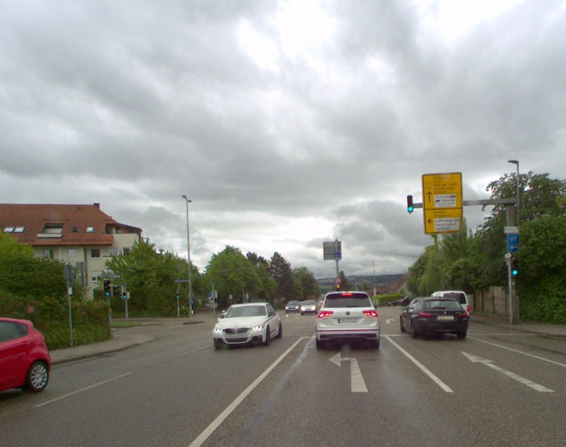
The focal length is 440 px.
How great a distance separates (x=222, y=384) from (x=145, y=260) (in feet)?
151

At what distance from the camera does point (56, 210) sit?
60890mm

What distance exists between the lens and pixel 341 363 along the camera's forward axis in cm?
916

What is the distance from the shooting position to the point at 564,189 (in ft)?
73.3

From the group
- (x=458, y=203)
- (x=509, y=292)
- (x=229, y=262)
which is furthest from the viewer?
(x=229, y=262)

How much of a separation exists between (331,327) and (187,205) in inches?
1134

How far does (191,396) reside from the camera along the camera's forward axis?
6.72 metres

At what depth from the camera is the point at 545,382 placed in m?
6.62

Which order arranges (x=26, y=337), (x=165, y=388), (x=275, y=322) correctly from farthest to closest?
(x=275, y=322) → (x=26, y=337) → (x=165, y=388)

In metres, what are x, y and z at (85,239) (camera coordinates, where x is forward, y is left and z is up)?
(56.07, 23.44, -2.24)

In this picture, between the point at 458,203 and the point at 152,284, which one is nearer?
the point at 458,203

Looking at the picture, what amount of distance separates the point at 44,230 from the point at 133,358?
51.7m

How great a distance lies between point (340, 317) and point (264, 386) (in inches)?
188

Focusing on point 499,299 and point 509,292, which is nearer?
point 509,292

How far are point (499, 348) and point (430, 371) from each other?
15.0 ft

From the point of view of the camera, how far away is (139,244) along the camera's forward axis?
5235 centimetres

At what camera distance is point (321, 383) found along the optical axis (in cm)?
709

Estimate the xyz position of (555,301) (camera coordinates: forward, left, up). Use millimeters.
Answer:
(18628, -12594, -3487)

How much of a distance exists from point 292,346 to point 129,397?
6.72 metres

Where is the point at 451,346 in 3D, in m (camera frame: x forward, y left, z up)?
(11.50, -4.74, -3.40)

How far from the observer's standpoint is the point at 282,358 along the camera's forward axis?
10.4 metres

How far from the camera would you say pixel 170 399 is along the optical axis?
261 inches

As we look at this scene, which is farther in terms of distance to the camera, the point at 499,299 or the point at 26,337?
the point at 499,299
